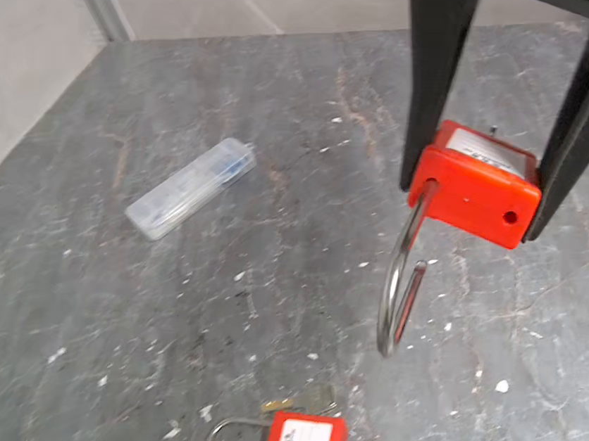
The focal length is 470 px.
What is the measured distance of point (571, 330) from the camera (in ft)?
0.981

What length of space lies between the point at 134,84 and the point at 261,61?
6.60 inches

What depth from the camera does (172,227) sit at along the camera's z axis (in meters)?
0.468

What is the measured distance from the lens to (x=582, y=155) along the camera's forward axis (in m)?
0.126

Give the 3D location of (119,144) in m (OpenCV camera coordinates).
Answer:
(-0.190, -0.077, 0.589)

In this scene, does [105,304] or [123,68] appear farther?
[123,68]

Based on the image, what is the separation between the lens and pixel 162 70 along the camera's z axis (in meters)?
0.687

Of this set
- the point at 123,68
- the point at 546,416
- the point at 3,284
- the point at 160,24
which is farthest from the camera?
the point at 160,24

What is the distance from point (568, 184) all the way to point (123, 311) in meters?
0.367

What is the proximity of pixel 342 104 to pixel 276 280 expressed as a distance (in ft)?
0.764

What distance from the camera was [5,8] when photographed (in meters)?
0.658

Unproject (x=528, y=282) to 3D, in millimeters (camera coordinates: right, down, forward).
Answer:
(178, 43, 333)

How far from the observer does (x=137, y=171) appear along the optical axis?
0.544 meters

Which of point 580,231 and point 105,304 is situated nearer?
point 580,231

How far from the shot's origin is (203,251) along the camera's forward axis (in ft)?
1.443

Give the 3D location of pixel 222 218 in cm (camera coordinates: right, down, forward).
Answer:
(-6.2, 0.0, 46.5)

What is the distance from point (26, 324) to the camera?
1.417 feet

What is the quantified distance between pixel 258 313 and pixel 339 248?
0.084m

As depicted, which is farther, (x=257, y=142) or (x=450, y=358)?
(x=257, y=142)

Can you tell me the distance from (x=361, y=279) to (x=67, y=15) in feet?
1.949

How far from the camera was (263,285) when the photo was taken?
1.301ft

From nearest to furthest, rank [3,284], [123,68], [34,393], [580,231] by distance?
[580,231], [34,393], [3,284], [123,68]

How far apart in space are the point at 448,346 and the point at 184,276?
0.755 feet
